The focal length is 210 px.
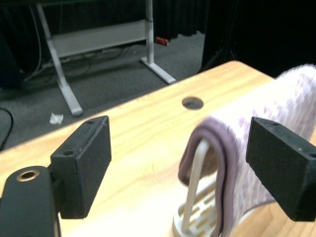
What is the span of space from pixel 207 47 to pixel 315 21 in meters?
0.697

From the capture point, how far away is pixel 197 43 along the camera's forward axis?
2.351 metres

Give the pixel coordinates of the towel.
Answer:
[235,138]

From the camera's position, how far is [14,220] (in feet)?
0.157

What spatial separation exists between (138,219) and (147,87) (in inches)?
55.85

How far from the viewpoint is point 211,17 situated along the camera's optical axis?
1.471 meters

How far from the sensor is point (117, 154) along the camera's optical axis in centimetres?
36.8

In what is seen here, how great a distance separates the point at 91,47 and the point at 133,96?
0.484 metres

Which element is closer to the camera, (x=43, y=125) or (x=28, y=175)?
(x=28, y=175)

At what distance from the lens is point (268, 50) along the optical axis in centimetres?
130.8

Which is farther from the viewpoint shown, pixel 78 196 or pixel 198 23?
pixel 198 23

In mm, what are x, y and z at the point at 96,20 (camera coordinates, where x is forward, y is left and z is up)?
(1807, 525, 836)

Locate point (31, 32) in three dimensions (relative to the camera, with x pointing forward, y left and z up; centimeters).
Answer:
(159.4, 95.6, 64.4)

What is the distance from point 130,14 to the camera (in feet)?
6.330

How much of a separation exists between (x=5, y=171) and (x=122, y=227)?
215 millimetres

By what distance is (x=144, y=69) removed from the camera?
1.856m

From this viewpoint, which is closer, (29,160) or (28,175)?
(28,175)

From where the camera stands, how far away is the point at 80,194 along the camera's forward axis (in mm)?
70
